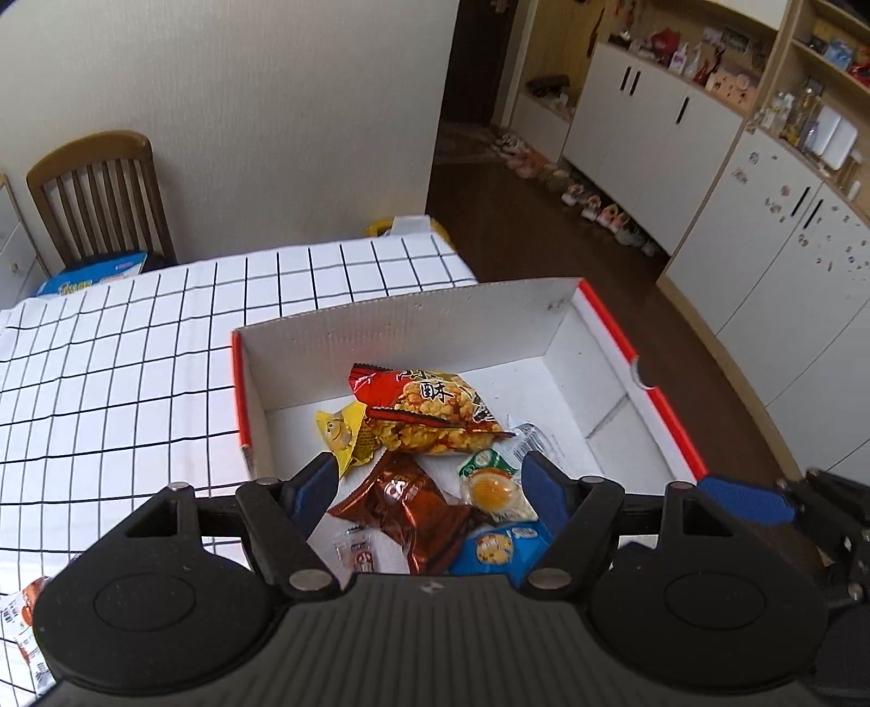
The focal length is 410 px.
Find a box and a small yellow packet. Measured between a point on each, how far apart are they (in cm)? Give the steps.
Box: pixel (542, 349), depth ≈ 39.6 cm
Small yellow packet: pixel (346, 433), depth ≈ 29.3 cm
Difference across the image ≈ 18.6 cm
Depth difference = 39.6 - 29.3 = 10.3 cm
Total distance = √(difference across the image² + depth difference²) = √(18.6² + 10.3²) = 21.3 cm
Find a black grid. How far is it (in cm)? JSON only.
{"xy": [116, 379], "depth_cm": 32.0}
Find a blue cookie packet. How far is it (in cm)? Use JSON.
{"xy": [511, 548], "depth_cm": 24.6}
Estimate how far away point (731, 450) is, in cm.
127.0
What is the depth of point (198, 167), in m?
0.87
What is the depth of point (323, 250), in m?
0.46
